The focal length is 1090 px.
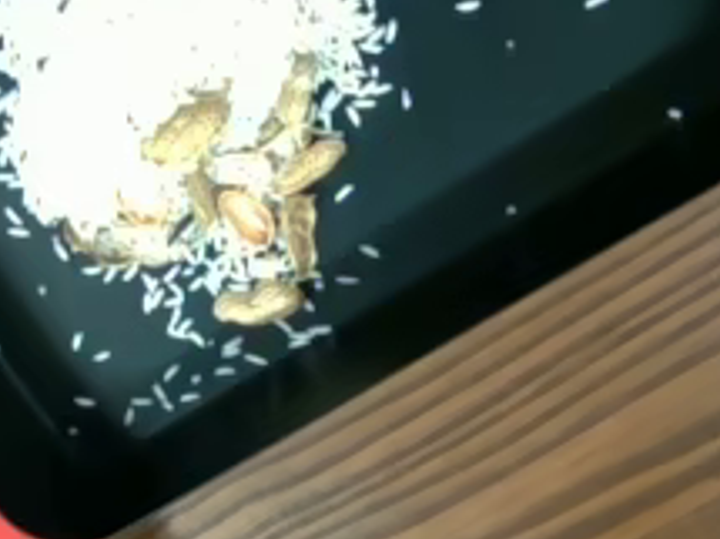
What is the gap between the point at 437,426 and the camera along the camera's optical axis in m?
0.340

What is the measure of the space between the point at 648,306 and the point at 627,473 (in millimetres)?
55

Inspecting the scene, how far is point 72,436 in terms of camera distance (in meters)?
0.339

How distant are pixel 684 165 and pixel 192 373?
155mm

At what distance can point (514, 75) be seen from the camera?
31.0 centimetres

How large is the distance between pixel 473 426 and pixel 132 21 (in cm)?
15.9

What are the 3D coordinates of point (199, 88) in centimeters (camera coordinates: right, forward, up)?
(-4.6, 30.6, 5.1)

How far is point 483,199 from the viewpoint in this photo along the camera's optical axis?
1.049 ft

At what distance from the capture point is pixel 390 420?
1.115 feet

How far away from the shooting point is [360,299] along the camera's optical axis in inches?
12.87

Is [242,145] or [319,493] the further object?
[319,493]

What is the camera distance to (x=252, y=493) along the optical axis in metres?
0.347

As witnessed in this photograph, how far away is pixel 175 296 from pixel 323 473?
0.074m

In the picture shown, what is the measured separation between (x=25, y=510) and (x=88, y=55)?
0.133m

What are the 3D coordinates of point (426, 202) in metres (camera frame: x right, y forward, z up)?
(0.019, 0.320, 0.019)

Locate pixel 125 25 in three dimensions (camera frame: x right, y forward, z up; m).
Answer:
(-0.066, 0.304, 0.068)

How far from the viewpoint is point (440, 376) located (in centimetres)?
33.6

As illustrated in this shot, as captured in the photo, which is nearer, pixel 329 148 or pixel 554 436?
pixel 329 148

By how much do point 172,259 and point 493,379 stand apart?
4.11 inches

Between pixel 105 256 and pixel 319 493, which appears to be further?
pixel 319 493

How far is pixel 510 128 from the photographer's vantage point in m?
0.314
